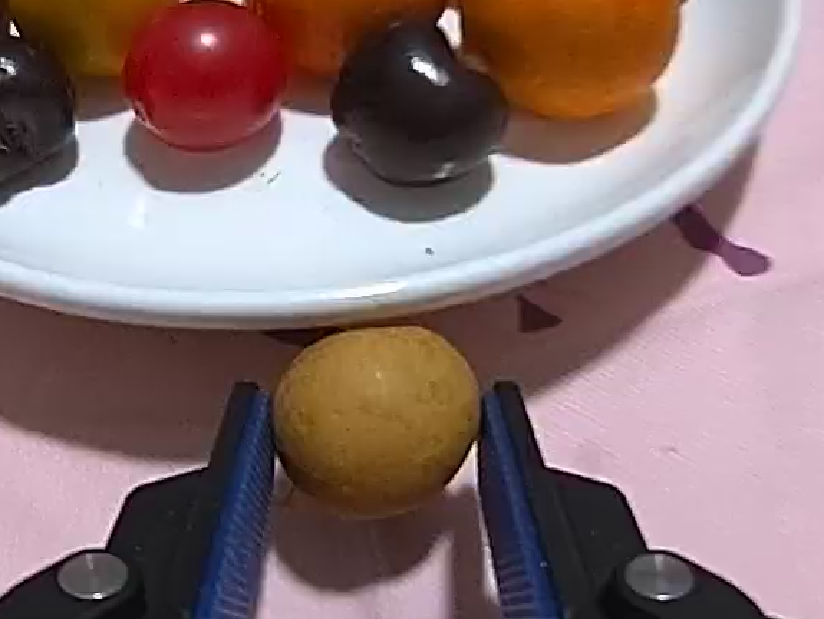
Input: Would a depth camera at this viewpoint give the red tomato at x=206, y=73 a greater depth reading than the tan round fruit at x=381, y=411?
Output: yes
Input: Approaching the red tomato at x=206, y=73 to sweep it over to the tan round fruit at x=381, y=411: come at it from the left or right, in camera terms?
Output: left
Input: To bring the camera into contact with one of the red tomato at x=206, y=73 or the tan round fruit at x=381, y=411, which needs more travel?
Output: the red tomato
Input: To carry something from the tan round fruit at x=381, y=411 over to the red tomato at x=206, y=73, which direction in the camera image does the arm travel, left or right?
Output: left
